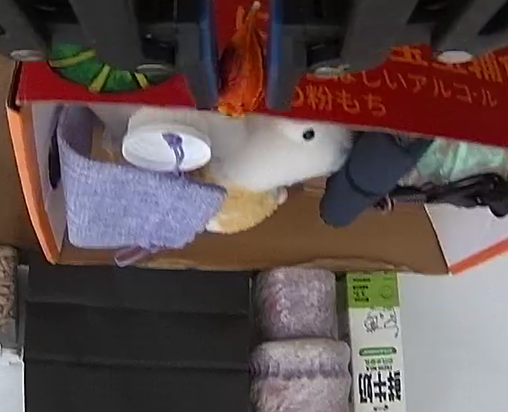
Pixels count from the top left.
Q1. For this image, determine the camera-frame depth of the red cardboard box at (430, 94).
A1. Roughly 24.1 centimetres.

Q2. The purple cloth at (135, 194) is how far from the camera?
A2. Roughly 28.6 centimetres.

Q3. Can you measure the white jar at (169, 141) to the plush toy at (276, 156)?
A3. Roughly 7.8 centimetres.

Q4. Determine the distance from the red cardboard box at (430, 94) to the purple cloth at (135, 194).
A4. Roughly 15.0 centimetres.

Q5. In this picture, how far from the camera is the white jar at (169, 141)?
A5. Roughly 25.3 centimetres.

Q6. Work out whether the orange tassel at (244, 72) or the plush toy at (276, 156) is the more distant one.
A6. The plush toy.

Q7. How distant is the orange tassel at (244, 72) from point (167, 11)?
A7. Roughly 3.8 centimetres.

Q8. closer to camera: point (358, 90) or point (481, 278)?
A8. Point (358, 90).

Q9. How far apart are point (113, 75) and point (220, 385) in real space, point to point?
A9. Roughly 48.9 centimetres.

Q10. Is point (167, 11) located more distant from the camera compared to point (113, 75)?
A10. No.

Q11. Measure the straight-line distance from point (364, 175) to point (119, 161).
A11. Roughly 12.5 centimetres.

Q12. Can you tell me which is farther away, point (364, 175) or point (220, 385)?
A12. Point (220, 385).

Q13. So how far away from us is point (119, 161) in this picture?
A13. Roughly 27.2 centimetres.

